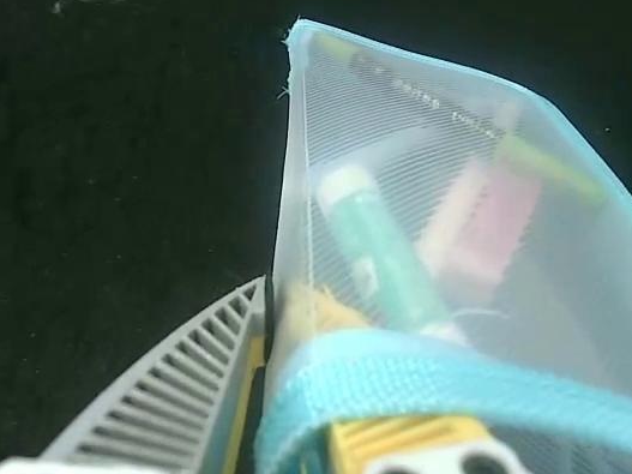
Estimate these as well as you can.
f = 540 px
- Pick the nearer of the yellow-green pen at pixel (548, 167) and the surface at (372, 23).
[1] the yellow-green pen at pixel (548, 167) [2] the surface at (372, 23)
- 1
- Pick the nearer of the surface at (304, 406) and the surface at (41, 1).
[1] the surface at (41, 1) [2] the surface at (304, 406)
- 2
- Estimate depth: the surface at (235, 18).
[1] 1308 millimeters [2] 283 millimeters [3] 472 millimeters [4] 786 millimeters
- 2
